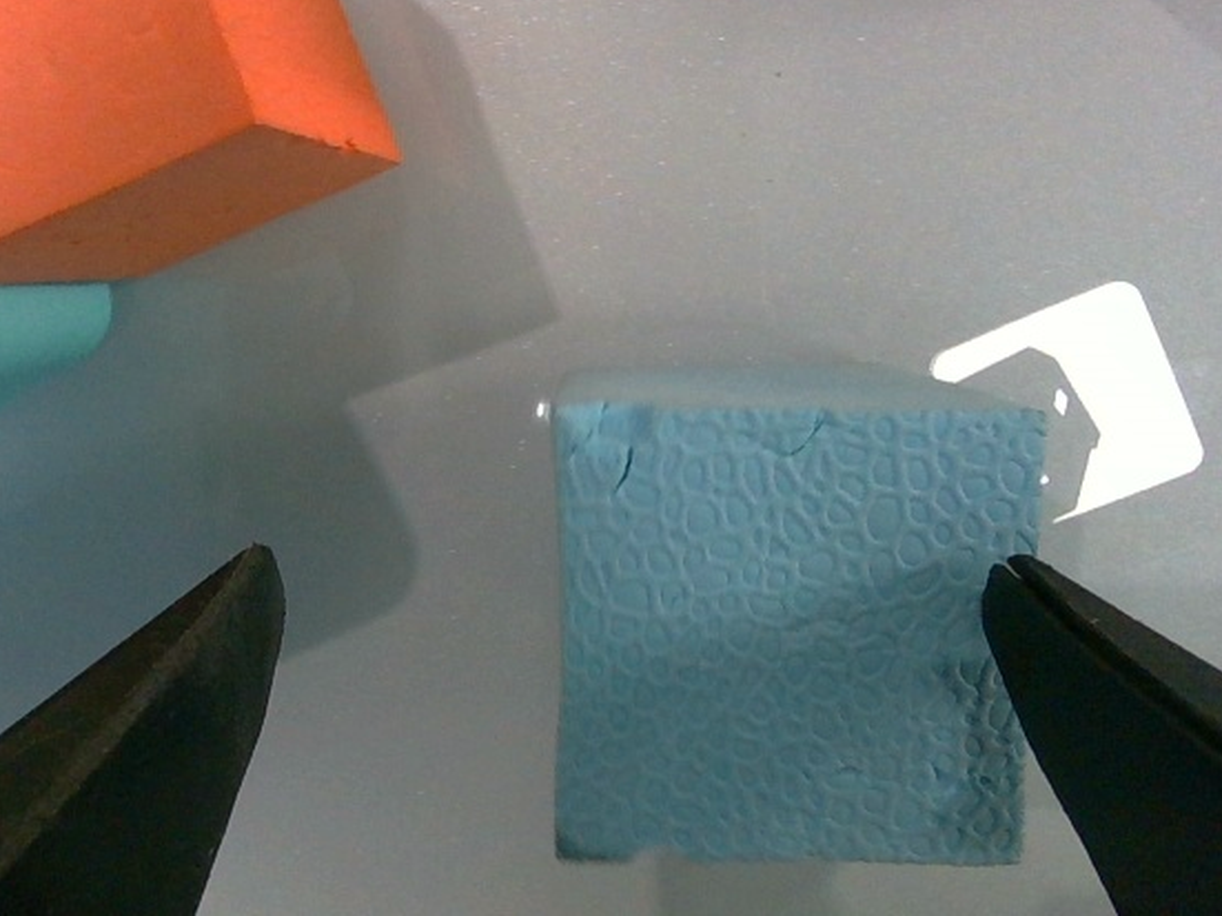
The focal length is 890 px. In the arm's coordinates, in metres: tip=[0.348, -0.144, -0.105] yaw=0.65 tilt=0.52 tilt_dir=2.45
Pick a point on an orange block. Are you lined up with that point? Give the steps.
Orange block: pixel (83, 52)
Going straight down, the gripper lands at: (624, 582)
Gap right in the picture ≈ -0.071 m
Gap up in the picture ≈ 0.063 m
Picture right, in the arm's axes = (cos(yaw), sin(yaw)) = (cos(0.65), sin(0.65)) = (0.796, 0.605)
Picture up, in the arm's axes = (-sin(yaw), cos(yaw)) = (-0.605, 0.796)
Move = gap right * picture right + gap up * picture up = -0.071 * (0.796, 0.605) + 0.063 * (-0.605, 0.796) = (-0.095, 0.007) m
New position = tip + move = (0.348, -0.144) + (-0.095, 0.007) = (0.253, -0.137) m
Length of the move = sqrt((-0.095)^2 + 0.007^2) = 0.095 m
Lined up (within 0.02 m)? 0.095 >= 0.02, so no
